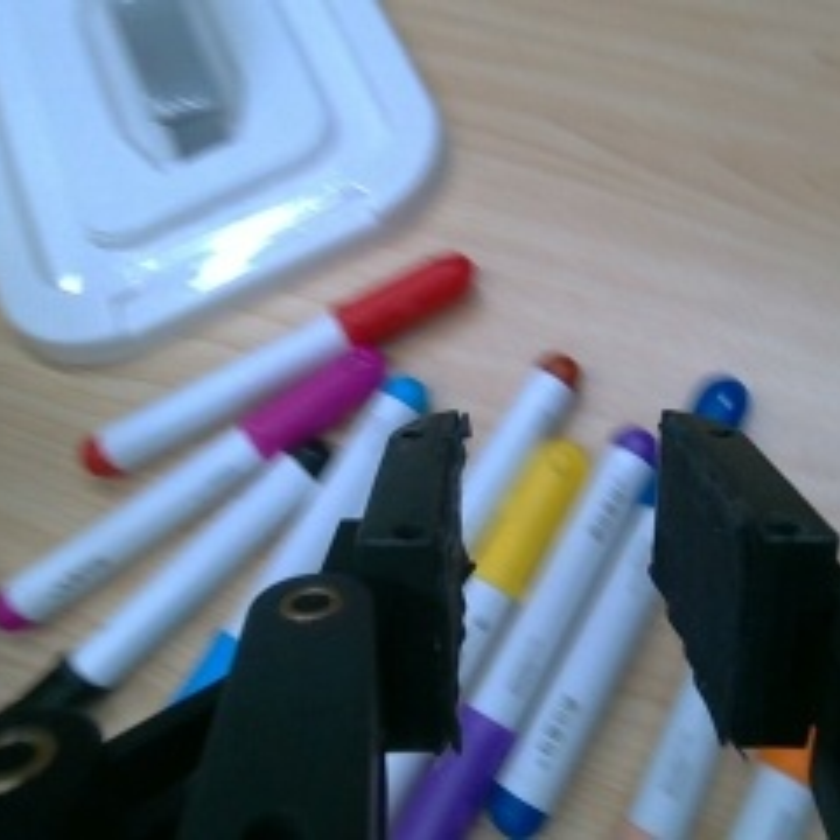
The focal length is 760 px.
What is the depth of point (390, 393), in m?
0.231
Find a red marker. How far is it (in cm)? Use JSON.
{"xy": [407, 299], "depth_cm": 24.3}
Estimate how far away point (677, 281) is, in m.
0.250
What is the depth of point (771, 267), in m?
0.249
